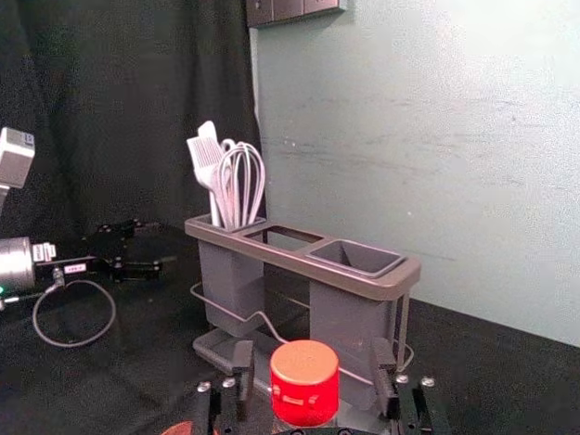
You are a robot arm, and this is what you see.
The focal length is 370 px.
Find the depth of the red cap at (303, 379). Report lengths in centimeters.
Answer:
About 14.4 centimeters.
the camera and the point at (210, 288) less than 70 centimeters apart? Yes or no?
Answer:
Yes.
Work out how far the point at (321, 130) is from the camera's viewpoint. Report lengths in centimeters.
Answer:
About 90.0 centimeters.
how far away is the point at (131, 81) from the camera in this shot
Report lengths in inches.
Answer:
About 32.1 inches.
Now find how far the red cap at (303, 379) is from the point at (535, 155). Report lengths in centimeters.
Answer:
About 68.9 centimeters.
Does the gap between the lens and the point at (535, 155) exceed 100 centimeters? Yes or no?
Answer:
No.
